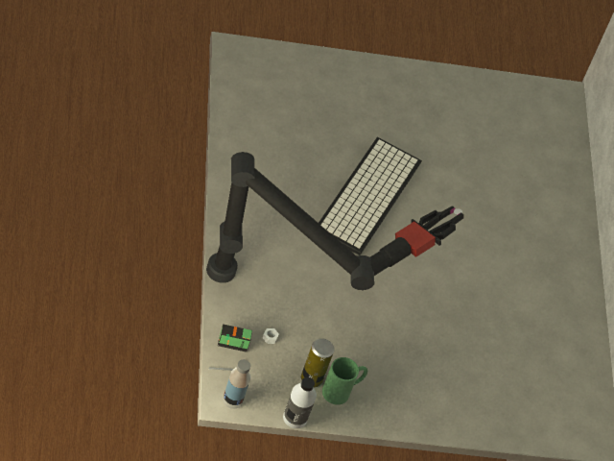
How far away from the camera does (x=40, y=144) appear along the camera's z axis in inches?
268.12

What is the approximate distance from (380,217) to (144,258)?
112.8 centimetres

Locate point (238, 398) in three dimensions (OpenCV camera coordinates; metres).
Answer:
(-0.157, 0.382, 5.275)

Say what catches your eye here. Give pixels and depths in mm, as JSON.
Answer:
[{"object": "mug", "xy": [342, 380], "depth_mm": 5296}, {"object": "keyboard", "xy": [369, 195], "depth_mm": 5752}]

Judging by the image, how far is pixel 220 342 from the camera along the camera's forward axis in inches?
212.34

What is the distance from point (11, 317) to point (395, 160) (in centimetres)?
126.8

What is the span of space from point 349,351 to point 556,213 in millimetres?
738

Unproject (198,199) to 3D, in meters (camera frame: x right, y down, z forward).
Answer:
(-0.321, -0.092, 6.806)

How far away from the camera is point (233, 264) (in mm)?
5515

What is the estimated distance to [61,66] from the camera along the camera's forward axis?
22.989ft

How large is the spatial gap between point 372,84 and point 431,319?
29.12 inches

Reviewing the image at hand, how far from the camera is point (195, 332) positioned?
6.52 m

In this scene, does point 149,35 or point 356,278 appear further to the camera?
point 149,35

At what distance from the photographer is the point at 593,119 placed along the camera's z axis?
6.03 metres

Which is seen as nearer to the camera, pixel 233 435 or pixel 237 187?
pixel 237 187

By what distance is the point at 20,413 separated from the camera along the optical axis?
624.2cm

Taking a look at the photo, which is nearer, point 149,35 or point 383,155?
point 383,155

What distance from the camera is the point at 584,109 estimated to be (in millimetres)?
6101
